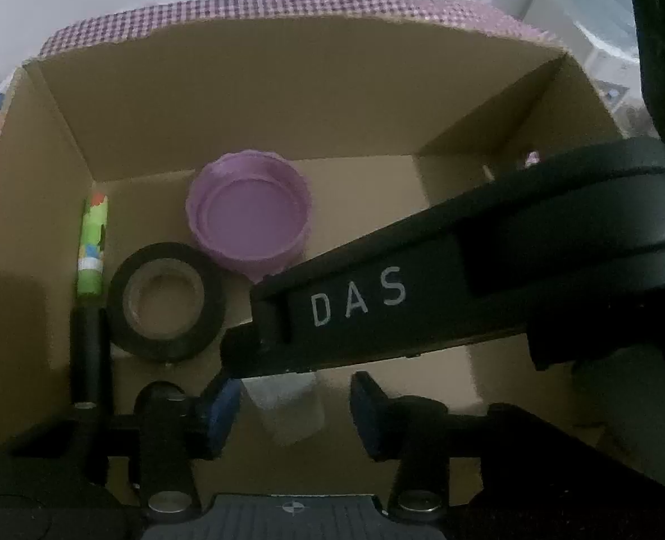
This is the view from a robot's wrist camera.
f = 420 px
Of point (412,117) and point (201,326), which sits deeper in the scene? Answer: point (412,117)
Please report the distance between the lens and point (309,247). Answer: about 241 millimeters
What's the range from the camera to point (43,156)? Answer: about 157 millimeters
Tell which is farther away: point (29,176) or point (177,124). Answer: point (177,124)
